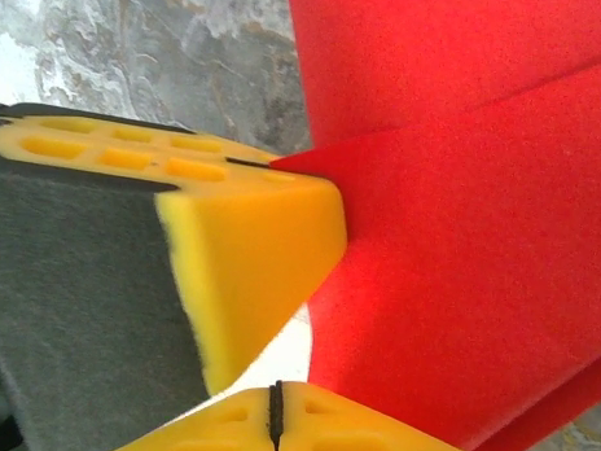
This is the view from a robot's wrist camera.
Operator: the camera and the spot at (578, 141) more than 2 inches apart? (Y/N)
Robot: Y
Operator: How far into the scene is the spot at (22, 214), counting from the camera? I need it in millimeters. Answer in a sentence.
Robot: From where the picture was taken, the spot at (22, 214) is about 67 millimeters away.
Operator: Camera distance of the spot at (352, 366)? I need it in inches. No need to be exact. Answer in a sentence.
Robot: Along the camera's viewing axis, the spot at (352, 366) is 4 inches out.
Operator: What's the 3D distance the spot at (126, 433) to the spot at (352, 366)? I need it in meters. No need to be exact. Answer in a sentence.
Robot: The segment joining the spot at (126, 433) and the spot at (352, 366) has a length of 0.04 meters.
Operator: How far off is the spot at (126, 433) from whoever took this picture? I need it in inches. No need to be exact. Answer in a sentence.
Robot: Measured from the camera, the spot at (126, 433) is 3 inches away.
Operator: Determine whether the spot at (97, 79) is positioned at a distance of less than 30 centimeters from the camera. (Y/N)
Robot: Y
